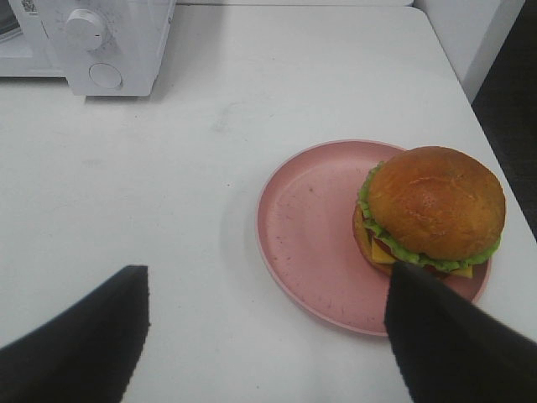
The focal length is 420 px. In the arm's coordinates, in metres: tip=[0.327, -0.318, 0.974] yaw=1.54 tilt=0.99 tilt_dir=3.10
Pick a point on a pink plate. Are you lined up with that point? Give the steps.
Pink plate: pixel (310, 236)
Spot straight below the gripper: below the image
Error right in the image ≈ 0.051 m
Error up in the image ≈ 0.149 m
Image right, in the arm's axes = (cos(yaw), sin(yaw)) = (cos(1.54), sin(1.54)) = (0.031, 1.000)
Image up, in the arm's axes = (-sin(yaw), cos(yaw)) = (-1.000, 0.031)
Move = error right · image right + error up · image up = 0.051 · (0.031, 1.000) + 0.149 · (-1.000, 0.031) = (-0.147, 0.056) m
New position = tip + move = (0.327, -0.318) + (-0.147, 0.056) = (0.180, -0.262) m
Distance to move = √((-0.147)² + 0.056²) = 0.157 m
Lined up (within 0.02 m)? 0.157 ≥ 0.02, so no
